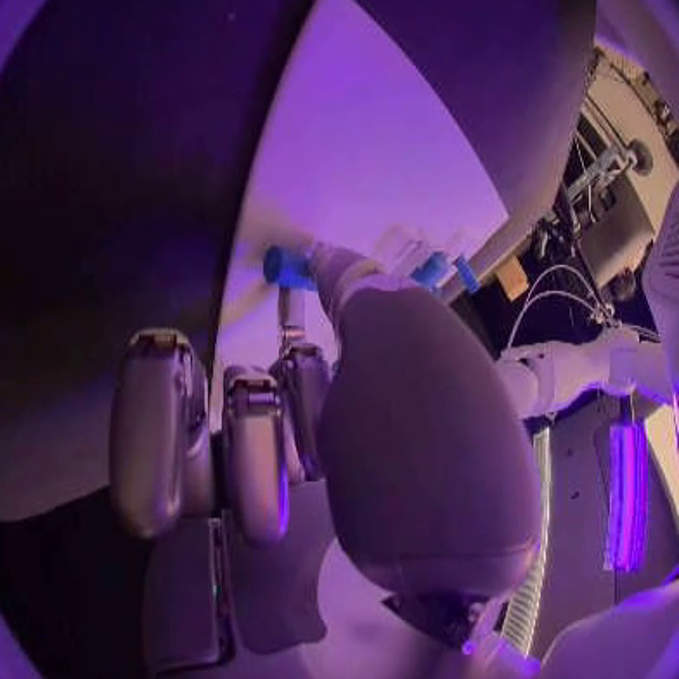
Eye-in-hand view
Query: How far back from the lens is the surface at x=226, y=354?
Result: 156 millimetres
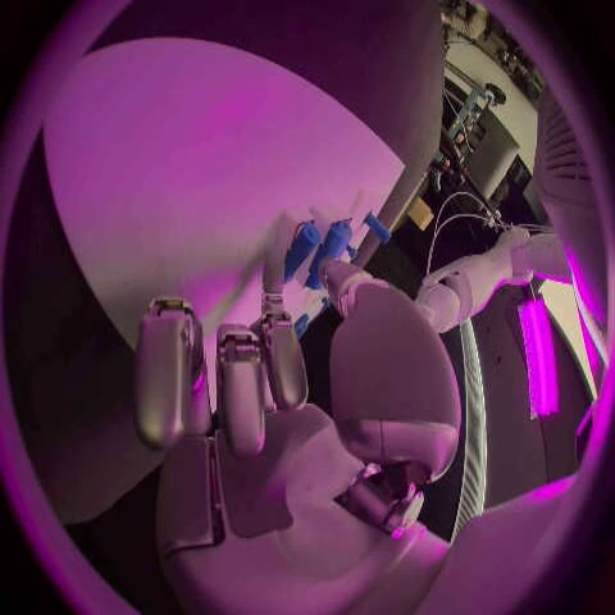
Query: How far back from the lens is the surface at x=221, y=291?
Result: 108 millimetres
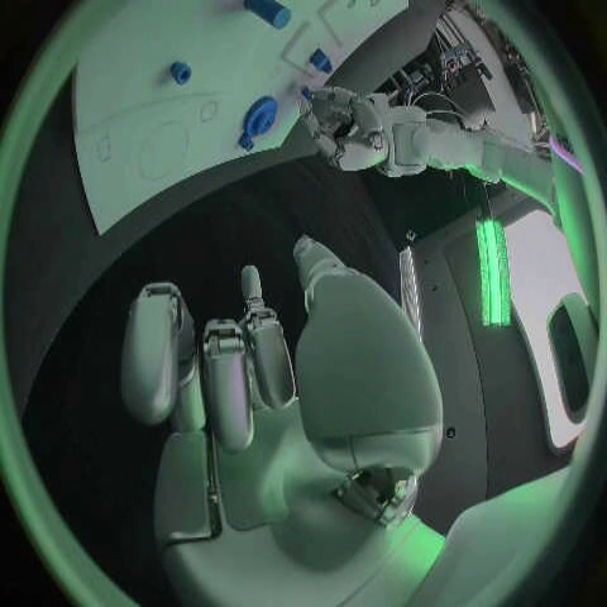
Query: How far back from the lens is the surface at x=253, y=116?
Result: 182 millimetres
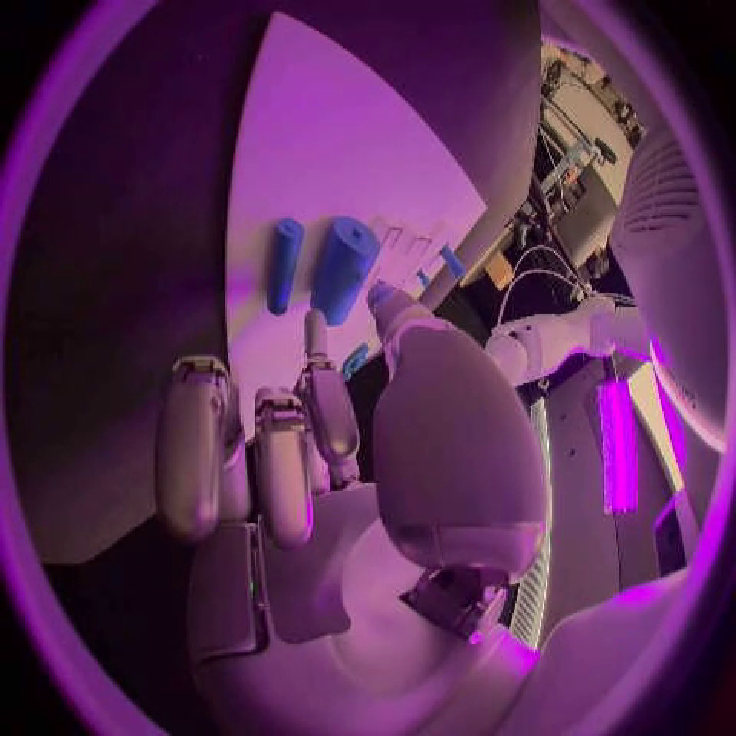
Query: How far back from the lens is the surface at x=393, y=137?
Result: 91 millimetres
